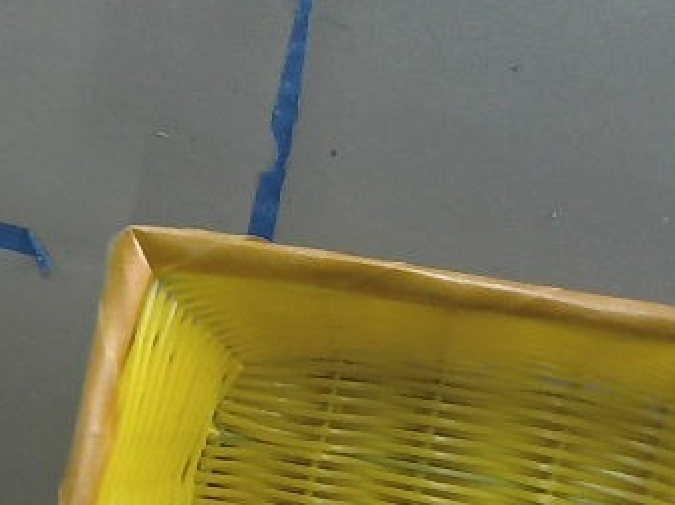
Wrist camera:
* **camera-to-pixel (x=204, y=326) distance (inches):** 12.4
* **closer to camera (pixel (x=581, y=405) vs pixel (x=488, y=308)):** pixel (x=488, y=308)
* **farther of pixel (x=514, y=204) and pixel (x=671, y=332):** pixel (x=514, y=204)
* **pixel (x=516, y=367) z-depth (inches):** 13.1
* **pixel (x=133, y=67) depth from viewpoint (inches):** 14.1
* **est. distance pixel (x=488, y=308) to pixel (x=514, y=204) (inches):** 3.1
